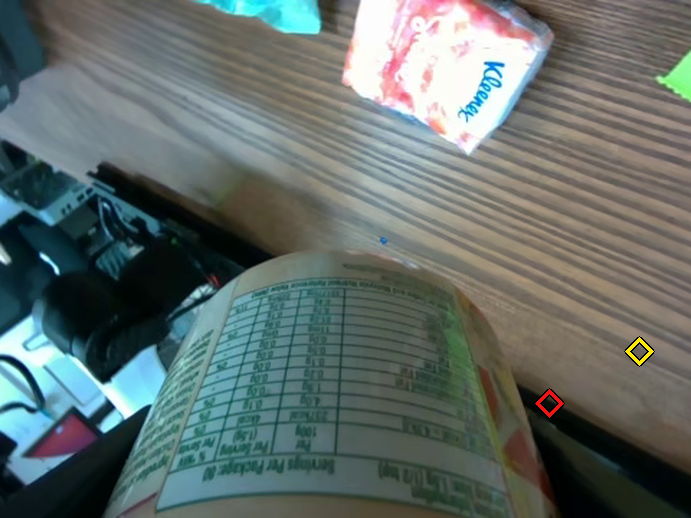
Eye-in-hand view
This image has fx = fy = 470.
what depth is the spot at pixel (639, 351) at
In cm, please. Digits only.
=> 26.1
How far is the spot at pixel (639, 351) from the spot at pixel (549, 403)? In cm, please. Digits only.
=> 9.5
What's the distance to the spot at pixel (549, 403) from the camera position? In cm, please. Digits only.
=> 33.8
